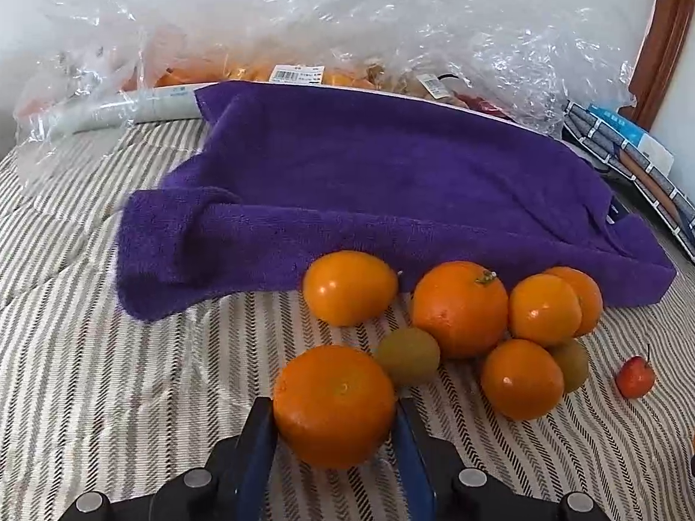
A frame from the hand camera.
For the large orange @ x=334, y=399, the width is 3.7 centimetres.
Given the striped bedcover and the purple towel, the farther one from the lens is the purple towel.
